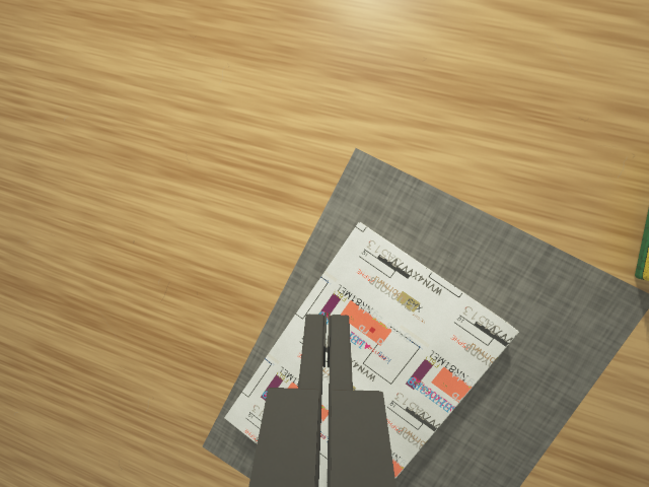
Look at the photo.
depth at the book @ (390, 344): 0.24 meters
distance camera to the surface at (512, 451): 0.25 meters
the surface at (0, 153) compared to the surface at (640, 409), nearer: the surface at (640, 409)
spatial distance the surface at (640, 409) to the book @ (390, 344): 0.20 meters
